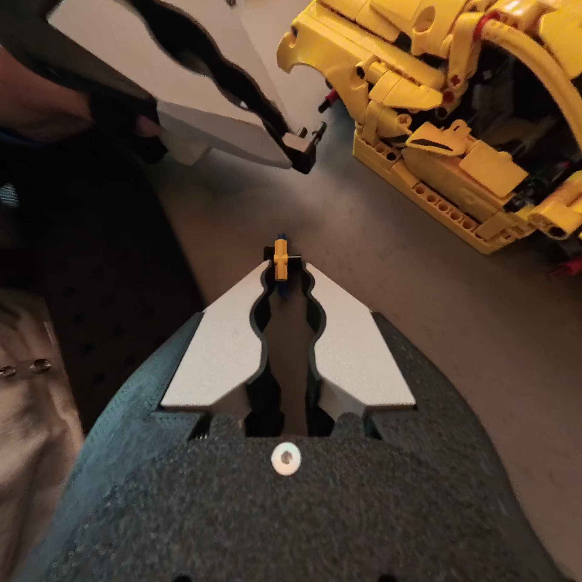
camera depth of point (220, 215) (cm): 17.5
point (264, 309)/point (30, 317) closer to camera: point (264, 309)
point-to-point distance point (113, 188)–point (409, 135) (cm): 19.4
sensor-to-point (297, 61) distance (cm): 13.6
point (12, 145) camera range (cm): 18.7
